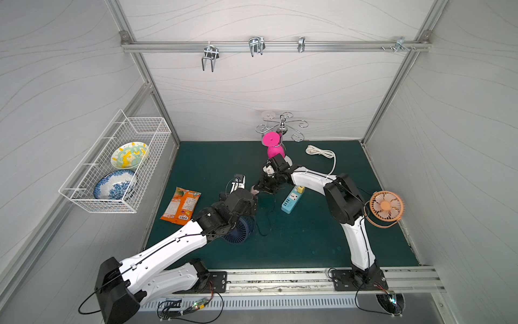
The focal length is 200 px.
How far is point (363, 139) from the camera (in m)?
1.261
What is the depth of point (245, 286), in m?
0.745
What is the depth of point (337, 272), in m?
0.769
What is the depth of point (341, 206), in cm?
56.8
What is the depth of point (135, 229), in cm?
86.0
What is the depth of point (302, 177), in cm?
70.4
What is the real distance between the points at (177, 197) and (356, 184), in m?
0.799
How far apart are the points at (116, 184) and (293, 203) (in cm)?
69.7
